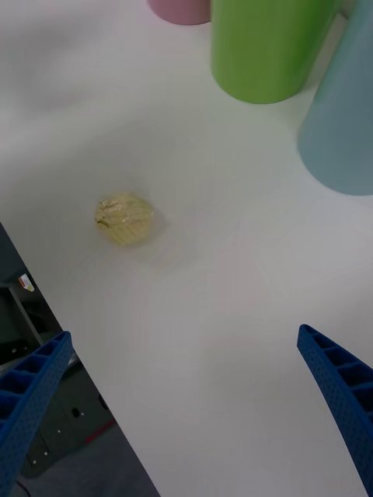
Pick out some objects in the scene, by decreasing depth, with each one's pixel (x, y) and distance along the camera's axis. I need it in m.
- pink cup: [178, 12], 0.460 m
- green cup: [263, 51], 0.355 m
- gold foil ball: [125, 218], 0.343 m
- light blue cup: [336, 141], 0.330 m

